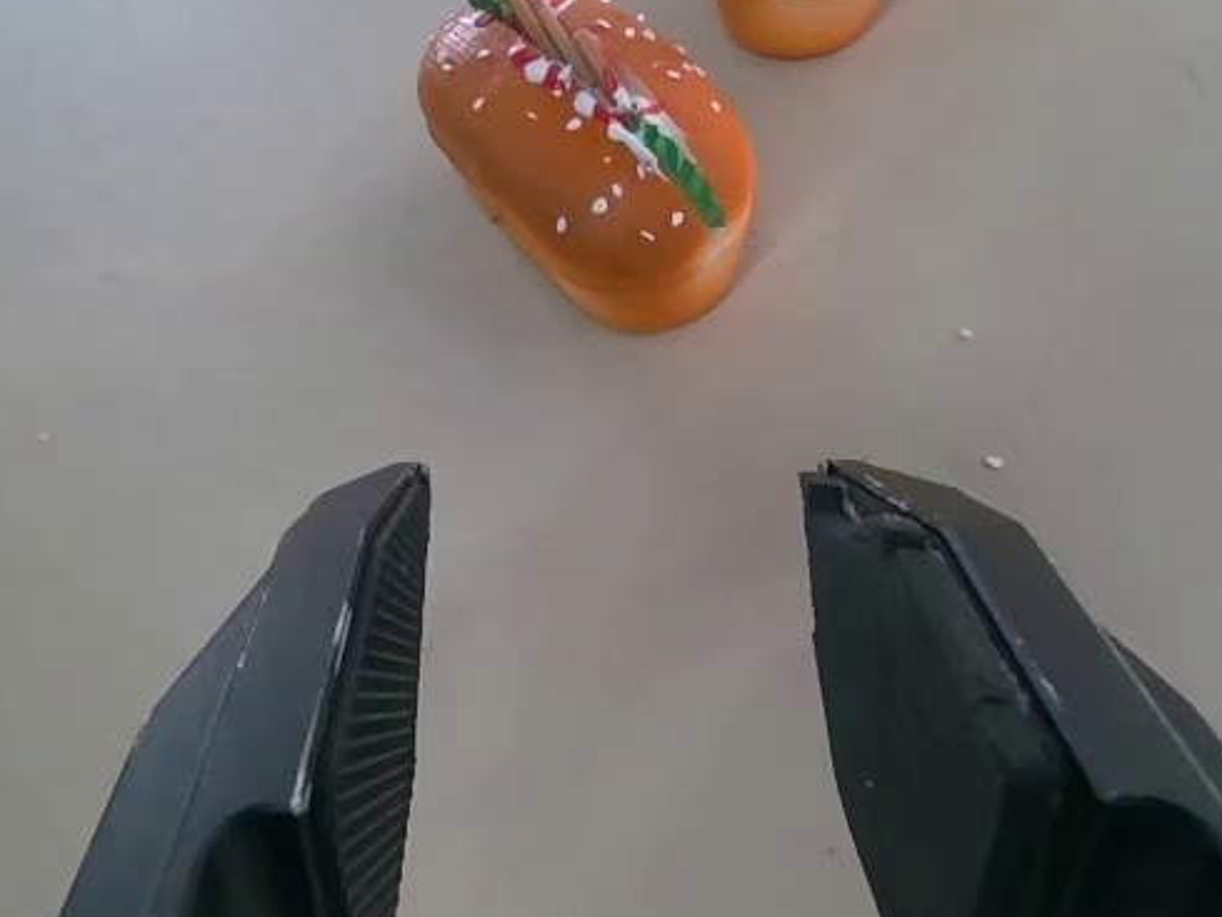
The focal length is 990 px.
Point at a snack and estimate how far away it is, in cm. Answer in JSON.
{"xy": [591, 136], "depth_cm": 19.2}
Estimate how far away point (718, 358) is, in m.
0.210
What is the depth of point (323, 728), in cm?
6.1
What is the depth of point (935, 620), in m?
0.067
